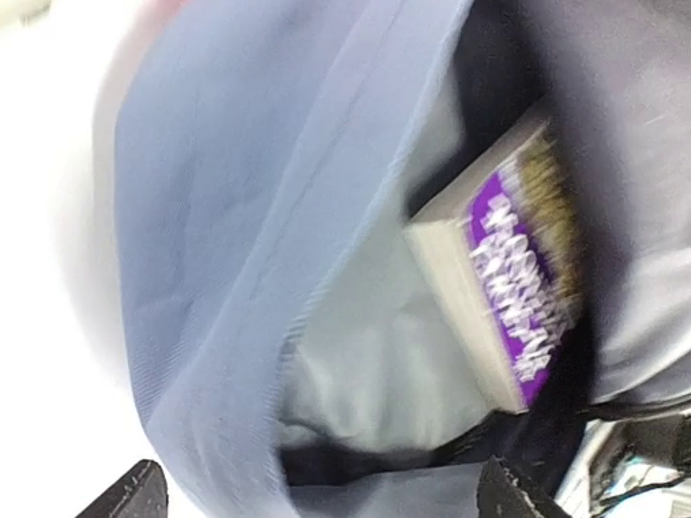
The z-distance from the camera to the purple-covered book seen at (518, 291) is 22.9 cm.
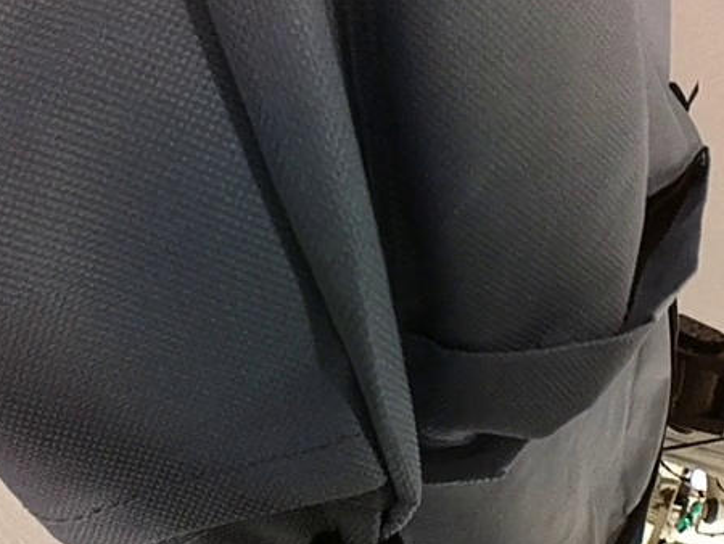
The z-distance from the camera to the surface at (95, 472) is 7.9 cm.
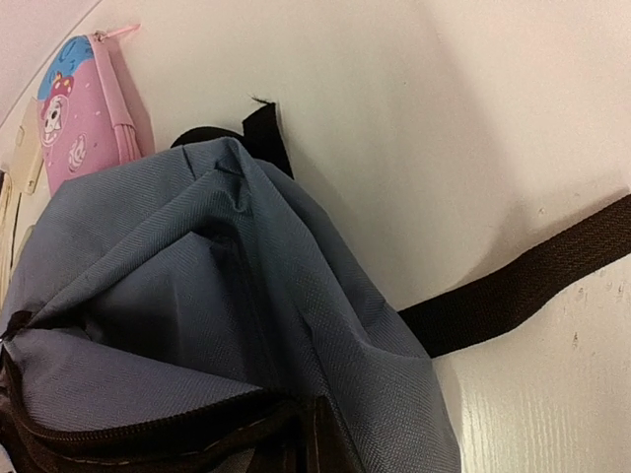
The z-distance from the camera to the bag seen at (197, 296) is 15.7 cm.
